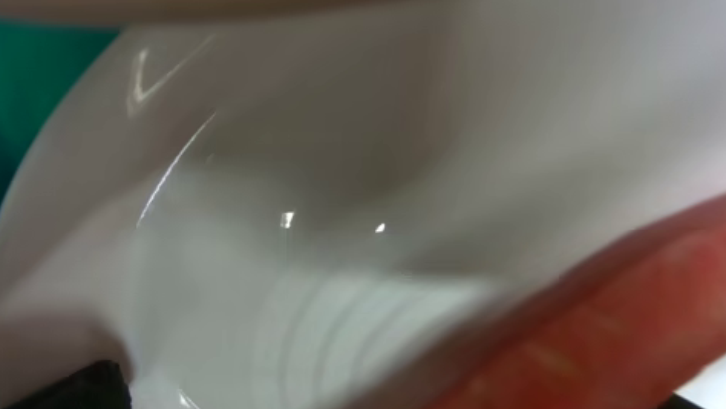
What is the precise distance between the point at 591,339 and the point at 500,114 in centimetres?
4.3

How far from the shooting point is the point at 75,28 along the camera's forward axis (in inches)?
2.78

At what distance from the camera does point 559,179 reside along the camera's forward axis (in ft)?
0.26

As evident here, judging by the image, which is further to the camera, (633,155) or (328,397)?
(328,397)

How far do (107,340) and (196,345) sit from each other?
16mm

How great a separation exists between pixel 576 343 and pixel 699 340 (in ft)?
0.07

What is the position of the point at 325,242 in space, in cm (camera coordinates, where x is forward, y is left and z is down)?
(8.6, 0.6, 0.7)

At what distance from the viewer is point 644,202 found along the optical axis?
81mm

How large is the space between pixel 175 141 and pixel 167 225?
0.051 ft

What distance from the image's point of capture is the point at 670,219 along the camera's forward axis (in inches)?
3.23

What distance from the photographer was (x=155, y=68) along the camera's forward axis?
0.07m

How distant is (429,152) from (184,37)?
0.04 m

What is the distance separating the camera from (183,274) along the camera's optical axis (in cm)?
8.9

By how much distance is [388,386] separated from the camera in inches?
3.88

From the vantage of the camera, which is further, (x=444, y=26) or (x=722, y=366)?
(x=722, y=366)

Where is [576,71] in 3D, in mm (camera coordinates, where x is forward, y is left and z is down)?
(71, -31, -19)

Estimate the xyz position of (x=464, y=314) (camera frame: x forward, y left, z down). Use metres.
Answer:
(0.091, -0.019, 0.020)

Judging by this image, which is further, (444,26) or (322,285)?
(322,285)

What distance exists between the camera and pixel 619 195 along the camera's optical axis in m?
0.08

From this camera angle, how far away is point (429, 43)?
0.232ft
